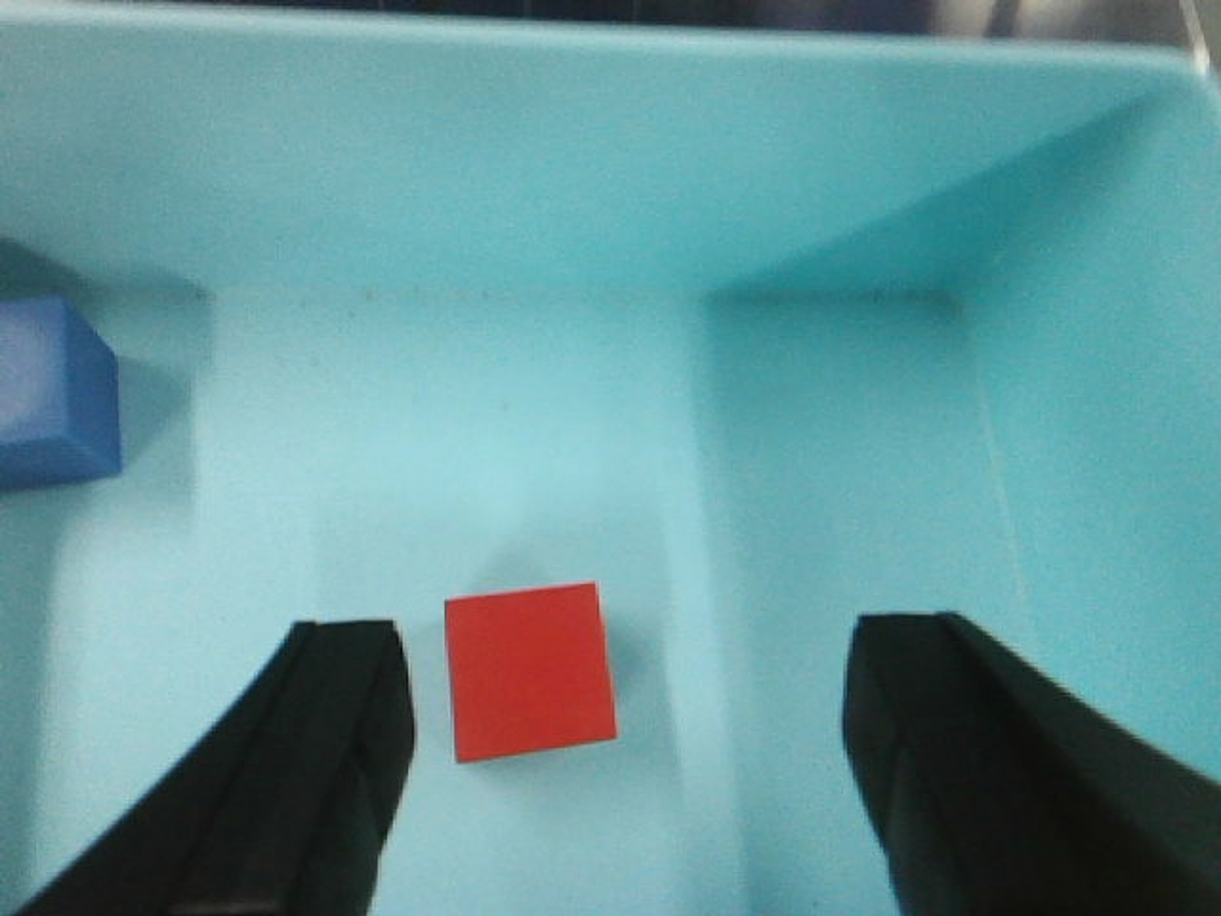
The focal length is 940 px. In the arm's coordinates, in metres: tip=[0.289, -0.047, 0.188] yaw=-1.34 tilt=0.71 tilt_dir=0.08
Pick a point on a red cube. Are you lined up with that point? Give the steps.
Red cube: at (531, 668)
Spot straight below the gripper: (548, 698)
Gap right in the picture ≈ -0.005 m
Gap up in the picture ≈ 0.006 m
Picture right, in the arm's axes = (cos(yaw), sin(yaw)) = (cos(-1.34), sin(-1.34)) = (0.229, -0.973)
Picture up, in the arm's axes = (-sin(yaw), cos(yaw)) = (0.973, 0.229)
Move = gap right × picture right + gap up × picture up = -0.005 × (0.229, -0.973) + 0.006 × (0.973, 0.229) = (0.005, 0.006) m
Target = tip + move = (0.289, -0.047) + (0.005, 0.006) = (0.294, -0.041) m
Length of the move = √(0.005² + 0.006²) = 0.008 m
Lined up (within 0.02 m)? 0.008 < 0.02, so yes
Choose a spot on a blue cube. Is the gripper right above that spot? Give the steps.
Blue cube: at (48, 392)
Spot straight below the gripper: (548, 698)
Gap right in the picture ≈ -0.116 m
Gap up in the picture ≈ 0.066 m
Picture right, in the arm's axes = (cos(yaw), sin(yaw)) = (cos(-1.34), sin(-1.34)) = (0.229, -0.973)
Picture up, in the arm's axes = (-sin(yaw), cos(yaw)) = (0.973, 0.229)
Move = gap right × picture right + gap up × picture up = -0.116 × (0.229, -0.973) + 0.066 × (0.973, 0.229) = (0.038, 0.128) m
Target = tip + move = (0.289, -0.047) + (0.038, 0.128) = (0.327, 0.081) m
Length of the move = √(0.038² + 0.128²) = 0.134 m
Lined up (within 0.02 m)? 0.134 ≥ 0.02, so no
